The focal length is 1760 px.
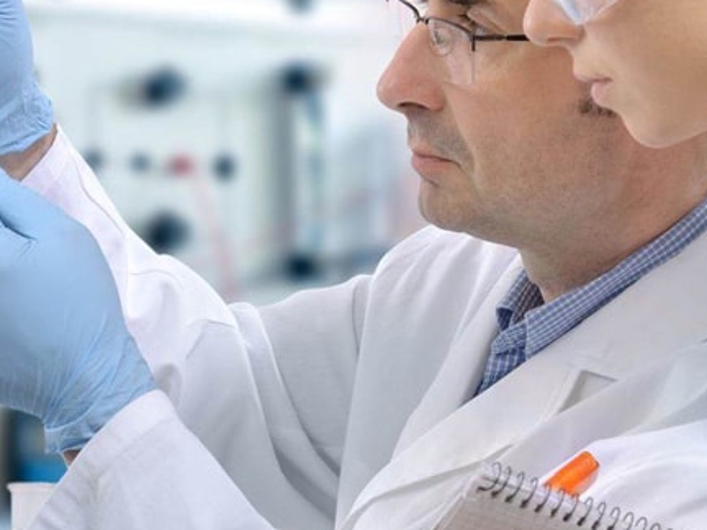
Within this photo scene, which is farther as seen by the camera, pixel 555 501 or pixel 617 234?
pixel 617 234

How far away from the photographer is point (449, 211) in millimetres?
1459

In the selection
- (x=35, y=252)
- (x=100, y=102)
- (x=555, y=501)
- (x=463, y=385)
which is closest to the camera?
(x=555, y=501)

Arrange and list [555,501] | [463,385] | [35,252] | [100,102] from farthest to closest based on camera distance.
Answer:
[100,102]
[463,385]
[35,252]
[555,501]

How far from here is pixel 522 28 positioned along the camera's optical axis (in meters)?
1.41

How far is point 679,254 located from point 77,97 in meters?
1.65

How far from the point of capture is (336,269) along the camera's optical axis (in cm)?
301

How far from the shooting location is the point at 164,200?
2.90m

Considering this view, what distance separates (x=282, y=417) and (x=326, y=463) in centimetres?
6

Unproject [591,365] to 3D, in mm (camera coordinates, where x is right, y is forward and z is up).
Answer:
(182, 1350, -77)

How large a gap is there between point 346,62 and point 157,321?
1.52m

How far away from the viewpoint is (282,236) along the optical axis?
2971 mm

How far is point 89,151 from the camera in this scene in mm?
2868

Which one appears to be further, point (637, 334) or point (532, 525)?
point (637, 334)

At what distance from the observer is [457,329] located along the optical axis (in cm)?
162

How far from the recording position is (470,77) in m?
1.45

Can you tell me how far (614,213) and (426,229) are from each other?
306 millimetres

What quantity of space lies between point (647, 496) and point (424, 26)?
1.61ft

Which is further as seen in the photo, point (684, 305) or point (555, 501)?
point (684, 305)

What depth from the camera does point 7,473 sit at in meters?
2.75

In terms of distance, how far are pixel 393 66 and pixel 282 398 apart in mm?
345

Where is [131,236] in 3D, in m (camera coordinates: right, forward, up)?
(-0.21, 1.64, 0.03)

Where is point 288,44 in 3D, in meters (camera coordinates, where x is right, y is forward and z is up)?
(-0.11, 3.01, 0.37)
